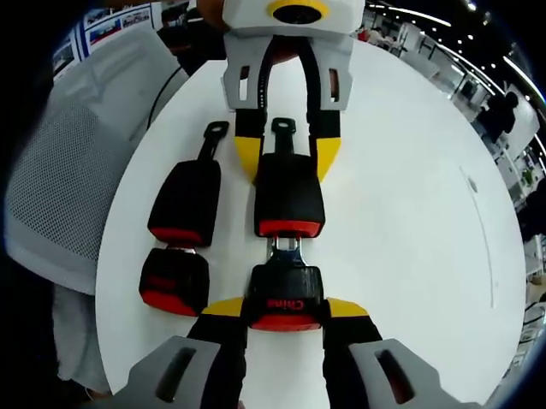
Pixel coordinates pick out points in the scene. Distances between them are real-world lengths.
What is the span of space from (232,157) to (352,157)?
0.139 meters

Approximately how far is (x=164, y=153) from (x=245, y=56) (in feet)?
0.501

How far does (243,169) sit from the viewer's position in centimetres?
18.1

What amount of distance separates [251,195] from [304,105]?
0.175m

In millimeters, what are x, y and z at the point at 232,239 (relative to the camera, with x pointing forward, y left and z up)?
(148, 34, -29)

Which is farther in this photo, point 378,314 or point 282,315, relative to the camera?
point 378,314

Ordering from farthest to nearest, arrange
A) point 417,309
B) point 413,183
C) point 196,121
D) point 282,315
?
point 196,121, point 413,183, point 417,309, point 282,315

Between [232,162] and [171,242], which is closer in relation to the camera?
[171,242]

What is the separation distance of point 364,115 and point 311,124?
18.7 cm

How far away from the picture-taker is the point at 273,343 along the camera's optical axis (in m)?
0.110

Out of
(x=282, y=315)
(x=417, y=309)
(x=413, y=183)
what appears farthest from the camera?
(x=413, y=183)

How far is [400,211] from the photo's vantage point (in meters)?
0.168

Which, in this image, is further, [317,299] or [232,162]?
[232,162]

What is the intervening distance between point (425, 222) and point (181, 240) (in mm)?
261

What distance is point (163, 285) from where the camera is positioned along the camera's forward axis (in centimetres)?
9.7

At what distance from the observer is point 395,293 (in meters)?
0.128

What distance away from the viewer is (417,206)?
0.174m

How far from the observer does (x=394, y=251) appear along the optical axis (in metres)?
0.147

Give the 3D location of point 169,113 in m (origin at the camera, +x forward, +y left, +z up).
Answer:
(0.234, 0.168, 0.149)

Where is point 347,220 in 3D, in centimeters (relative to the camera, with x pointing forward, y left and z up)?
(16.1, -7.0, -1.5)

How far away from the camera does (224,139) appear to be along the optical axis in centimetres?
20.1

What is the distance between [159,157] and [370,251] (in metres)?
0.257

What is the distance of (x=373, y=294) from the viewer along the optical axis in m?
0.129
